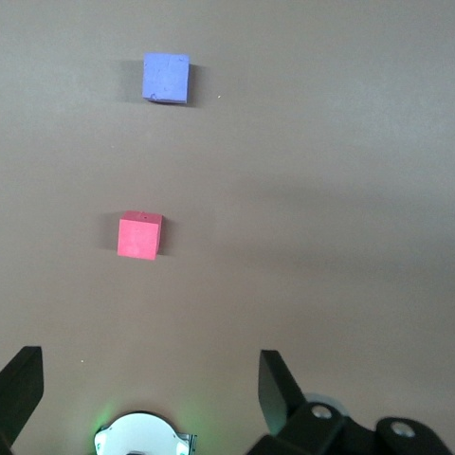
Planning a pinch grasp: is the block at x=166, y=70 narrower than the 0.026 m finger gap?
no
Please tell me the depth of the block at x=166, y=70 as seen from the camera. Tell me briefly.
Its depth is about 0.501 m.
